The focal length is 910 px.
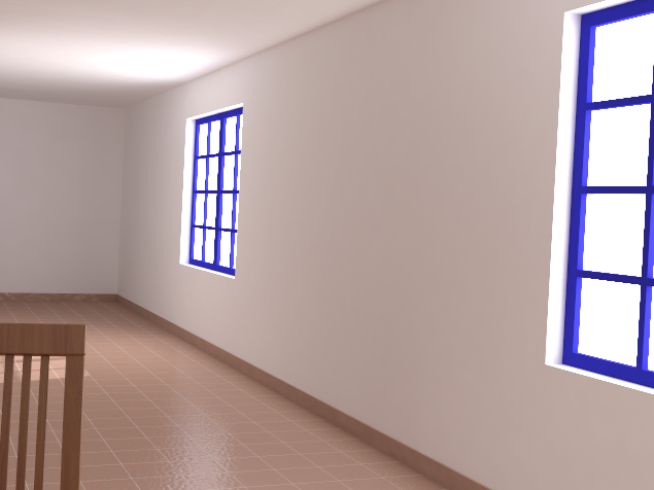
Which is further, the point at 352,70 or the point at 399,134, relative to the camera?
the point at 352,70

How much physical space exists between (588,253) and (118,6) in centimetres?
330

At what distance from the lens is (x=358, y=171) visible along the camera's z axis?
540cm

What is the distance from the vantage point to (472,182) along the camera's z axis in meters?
4.30

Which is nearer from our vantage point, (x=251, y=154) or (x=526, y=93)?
(x=526, y=93)

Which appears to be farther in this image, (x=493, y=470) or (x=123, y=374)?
(x=123, y=374)

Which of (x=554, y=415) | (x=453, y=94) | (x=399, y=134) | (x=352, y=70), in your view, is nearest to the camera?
(x=554, y=415)

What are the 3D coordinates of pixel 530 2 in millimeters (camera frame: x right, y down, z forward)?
(869, -1037, 3934)

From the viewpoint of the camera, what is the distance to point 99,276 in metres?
11.6

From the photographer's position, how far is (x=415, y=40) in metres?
4.83

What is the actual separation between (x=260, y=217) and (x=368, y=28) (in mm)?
2038

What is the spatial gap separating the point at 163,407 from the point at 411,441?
1.79 metres

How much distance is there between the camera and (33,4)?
561 cm

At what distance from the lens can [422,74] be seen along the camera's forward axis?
4.75m

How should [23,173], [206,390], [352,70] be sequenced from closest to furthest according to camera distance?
[352,70] → [206,390] → [23,173]

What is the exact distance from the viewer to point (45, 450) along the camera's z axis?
462 centimetres

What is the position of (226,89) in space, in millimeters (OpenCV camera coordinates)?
(-867, -1340, 7787)

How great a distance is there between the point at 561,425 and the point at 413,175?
5.36 ft

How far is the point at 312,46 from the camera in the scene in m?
6.09

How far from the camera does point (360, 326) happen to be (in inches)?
209

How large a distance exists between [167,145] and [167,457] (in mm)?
5458

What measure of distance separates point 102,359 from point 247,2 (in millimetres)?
3392

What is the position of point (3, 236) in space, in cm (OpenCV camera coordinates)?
(-400, -11, 1110)
